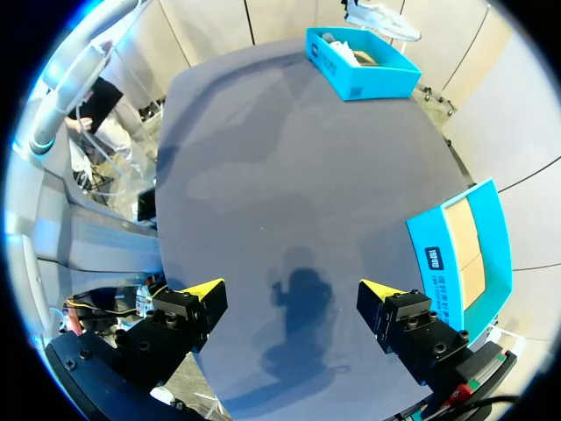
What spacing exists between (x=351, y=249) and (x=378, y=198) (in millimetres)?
144

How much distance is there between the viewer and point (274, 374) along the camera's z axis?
0.333 metres

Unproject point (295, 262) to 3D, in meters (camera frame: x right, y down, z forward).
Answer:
(0.007, 0.103, 0.396)

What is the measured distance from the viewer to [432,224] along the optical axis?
11.89 inches

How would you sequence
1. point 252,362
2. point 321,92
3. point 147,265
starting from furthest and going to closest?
point 147,265 > point 321,92 > point 252,362

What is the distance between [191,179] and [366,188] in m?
0.466

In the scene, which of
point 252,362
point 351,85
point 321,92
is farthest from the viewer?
point 321,92

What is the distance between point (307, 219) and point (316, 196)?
0.193 feet

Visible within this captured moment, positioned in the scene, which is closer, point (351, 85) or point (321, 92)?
point (351, 85)

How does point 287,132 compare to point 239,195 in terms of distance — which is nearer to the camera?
point 239,195

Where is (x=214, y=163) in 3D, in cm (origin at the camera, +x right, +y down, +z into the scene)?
(-21.4, -14.2, 45.9)

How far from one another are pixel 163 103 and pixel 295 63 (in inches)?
81.94

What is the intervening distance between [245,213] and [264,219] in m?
0.047

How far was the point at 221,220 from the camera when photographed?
423 millimetres

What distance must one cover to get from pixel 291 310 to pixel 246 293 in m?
0.108

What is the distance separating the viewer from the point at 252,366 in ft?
1.113

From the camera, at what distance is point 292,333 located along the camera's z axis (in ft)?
1.178

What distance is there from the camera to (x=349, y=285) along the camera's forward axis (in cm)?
37.9

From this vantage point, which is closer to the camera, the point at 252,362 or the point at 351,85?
the point at 252,362

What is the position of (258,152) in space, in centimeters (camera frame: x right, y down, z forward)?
(-9.1, -16.6, 45.9)

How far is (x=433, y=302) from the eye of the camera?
323 millimetres

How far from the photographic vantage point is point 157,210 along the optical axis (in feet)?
1.436

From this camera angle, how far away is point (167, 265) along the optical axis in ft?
1.319
